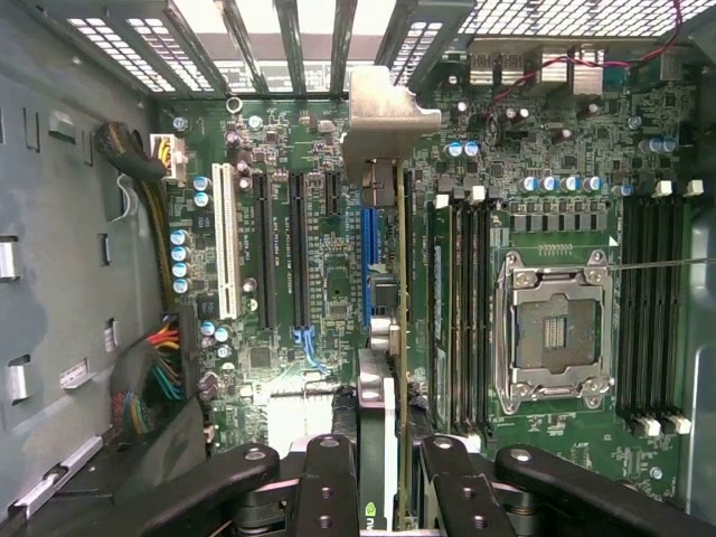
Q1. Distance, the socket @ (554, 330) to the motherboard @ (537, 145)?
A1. 11 centimetres

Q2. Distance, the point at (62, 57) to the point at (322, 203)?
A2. 14 centimetres

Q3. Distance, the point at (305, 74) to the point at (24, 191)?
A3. 13 centimetres

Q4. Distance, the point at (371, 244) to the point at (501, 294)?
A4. 9 centimetres

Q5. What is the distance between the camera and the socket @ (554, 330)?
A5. 27 centimetres

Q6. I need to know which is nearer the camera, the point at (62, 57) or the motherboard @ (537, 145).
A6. The point at (62, 57)

